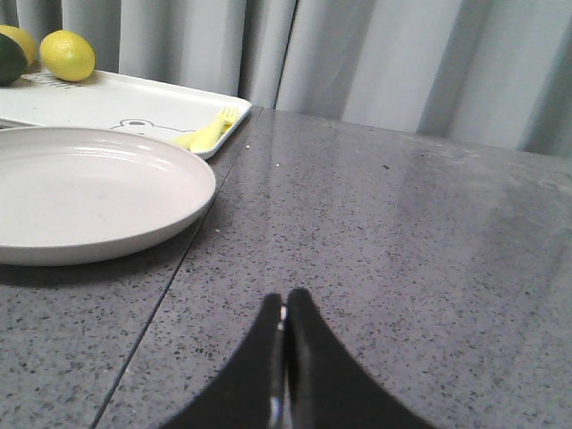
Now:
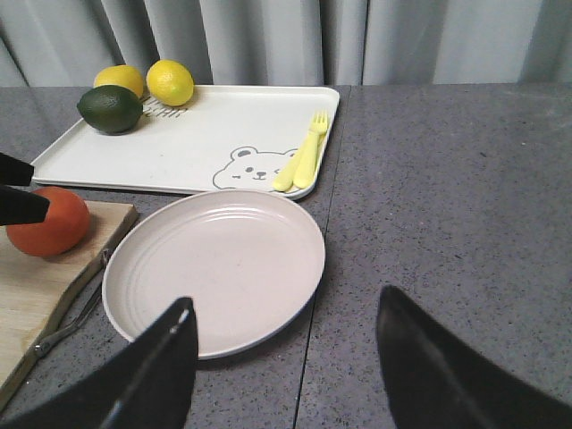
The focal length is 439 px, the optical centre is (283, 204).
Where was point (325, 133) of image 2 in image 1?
[232, 124]
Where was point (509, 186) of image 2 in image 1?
[410, 190]
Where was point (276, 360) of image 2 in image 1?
[126, 286]
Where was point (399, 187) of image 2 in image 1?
[303, 173]
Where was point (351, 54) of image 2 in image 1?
[268, 76]
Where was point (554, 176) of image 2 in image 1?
[451, 190]
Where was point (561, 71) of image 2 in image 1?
[452, 132]
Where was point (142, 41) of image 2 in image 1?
[47, 19]
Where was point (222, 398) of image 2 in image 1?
[30, 315]
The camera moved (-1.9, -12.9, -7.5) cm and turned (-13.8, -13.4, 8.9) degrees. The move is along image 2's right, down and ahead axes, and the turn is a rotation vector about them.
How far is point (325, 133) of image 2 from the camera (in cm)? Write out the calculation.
Match in image 1: (232, 124)
Lens distortion: small
With the camera's turn undone = (232, 124) rotated by (13.8, 13.4, -8.9) degrees = (314, 9)
Shift in y = 9 - 133 = -124 px
Pixels from centre = 9 - 204 = -195 px
Depth = (focal length * move down - pixels from centre * move ahead) / shift = (439 * (-12.9) - (-195) * (-7.5)) / (-124) = (-5663.1 - 1462.5) / (-124) = -7125.6 / (-124) = 57.5 cm
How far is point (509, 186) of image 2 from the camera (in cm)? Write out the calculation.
Match in image 1: (410, 190)
Lens distortion: small
With the camera's turn undone = (410, 190) rotated by (13.8, 13.4, -8.9) degrees = (528, 42)
Shift in y = 42 - 186 = -144 px
Pixels from centre = 42 - 204 = -162 px
Depth = (focal length * move down - pixels from centre * move ahead) / shift = (439 * (-12.9) - (-162) * (-7.5)) / (-144) = (-5663.1 - 1215) / (-144) = -6878.1 / (-144) = 47.8 cm
